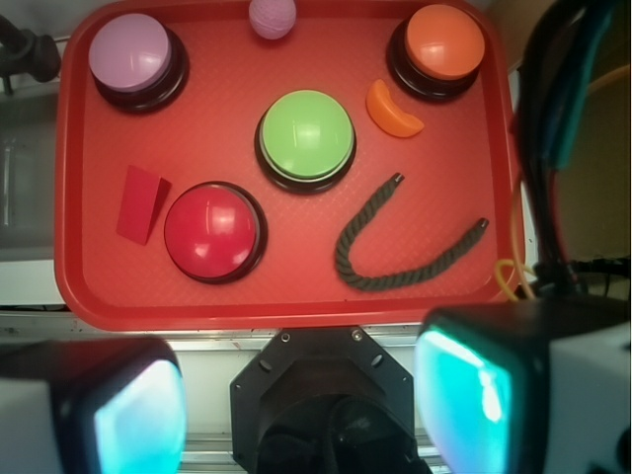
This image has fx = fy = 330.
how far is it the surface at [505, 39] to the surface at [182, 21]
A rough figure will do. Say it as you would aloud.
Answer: three hundred one millimetres
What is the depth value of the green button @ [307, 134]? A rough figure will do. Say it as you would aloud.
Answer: two hundred fifty-four millimetres
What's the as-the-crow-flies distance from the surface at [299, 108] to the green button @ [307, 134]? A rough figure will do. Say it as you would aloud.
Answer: twenty-two millimetres
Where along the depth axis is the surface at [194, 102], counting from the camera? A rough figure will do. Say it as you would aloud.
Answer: two hundred eighty-six millimetres
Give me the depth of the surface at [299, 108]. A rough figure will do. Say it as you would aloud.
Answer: two hundred fifty-five millimetres
